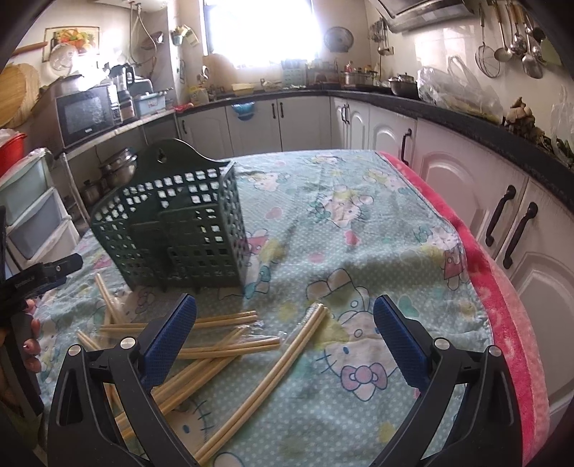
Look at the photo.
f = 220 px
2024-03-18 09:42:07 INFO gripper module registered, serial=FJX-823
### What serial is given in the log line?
The serial in the log line is FJX-823.

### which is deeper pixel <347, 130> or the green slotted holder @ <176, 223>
pixel <347, 130>

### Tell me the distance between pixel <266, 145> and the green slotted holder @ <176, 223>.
about 168.0 centimetres

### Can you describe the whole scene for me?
This is a kitchen with a table covered by a floral cloth, where several wooden sticks lie near a dark basket-like container with holes. Black gripper fingers reach in from the bottom edge, and part of another black device shows at the left. Behind the table are white cabinets with a dark countertop, hanging utensils and a bright window.

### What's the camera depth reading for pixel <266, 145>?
about 169.5 centimetres

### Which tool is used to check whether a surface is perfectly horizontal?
A spirit level

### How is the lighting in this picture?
The room is brightly lit, with a glaring white window at the back.

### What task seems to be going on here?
Picking up or sorting wooden sticks

